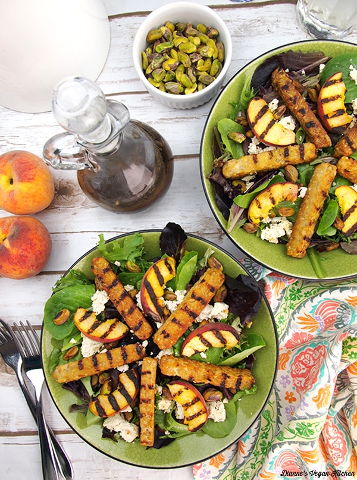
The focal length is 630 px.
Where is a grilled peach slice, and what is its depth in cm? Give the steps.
Location: (156, 286)
Edge pixels: (149, 315), (165, 257)
Span in pixels = √((165 - 149)² + (315 - 257)²) = 60 px
Real span ≈ 6.3 cm
Distance from the camera = focal length · real span / span in pixels = 630 · 6.3 / 60 = 66.2 cm
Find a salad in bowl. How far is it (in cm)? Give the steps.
Location: (158, 347)
Edge pixels: (87, 254), (231, 442)
Span in pixels = √((231 - 87)² + (442 - 254)²) = 237 px
Real span ≈ 24.7 cm
Distance from the camera = focal length · real span / span in pixels = 630 · 24.7 / 237 = 65.7 cm
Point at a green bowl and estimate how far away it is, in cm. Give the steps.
Location: (195, 441)
Edge pixels: (107, 455), (263, 296)
Span in pixels = √((263 - 107)² + (455 - 296)²) = 223 px
Real span ≈ 23.1 cm
Distance from the camera = focal length · real span / span in pixels = 630 · 23.1 / 223 = 65.3 cm
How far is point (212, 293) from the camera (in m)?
0.65
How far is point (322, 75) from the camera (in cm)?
69.1
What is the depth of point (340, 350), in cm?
67.5
